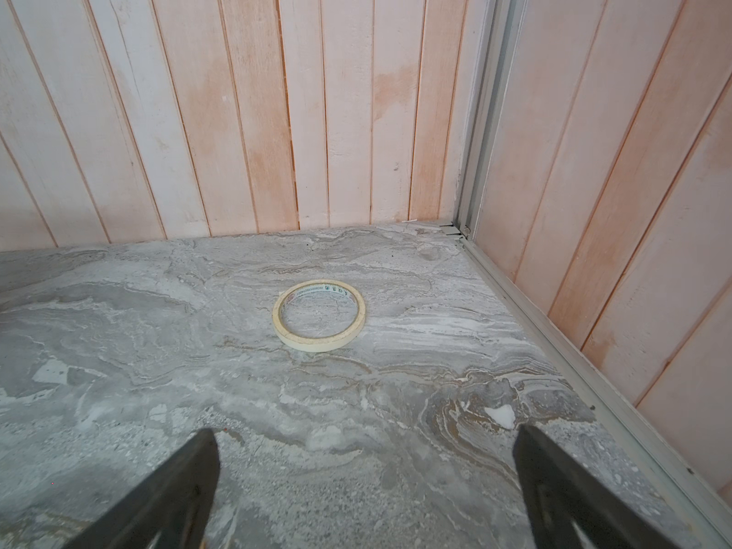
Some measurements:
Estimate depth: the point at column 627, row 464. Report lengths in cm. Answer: The camera is 20.3 cm from the point at column 627, row 464.
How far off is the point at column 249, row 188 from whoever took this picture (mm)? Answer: That's 460 mm.
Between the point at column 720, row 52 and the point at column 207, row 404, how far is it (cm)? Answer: About 43.8 cm, straight-line.
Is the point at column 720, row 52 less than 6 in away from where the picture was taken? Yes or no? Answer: No
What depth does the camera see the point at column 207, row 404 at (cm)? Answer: 23.6 cm.
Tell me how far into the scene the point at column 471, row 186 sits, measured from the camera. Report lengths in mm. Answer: Close to 481 mm.
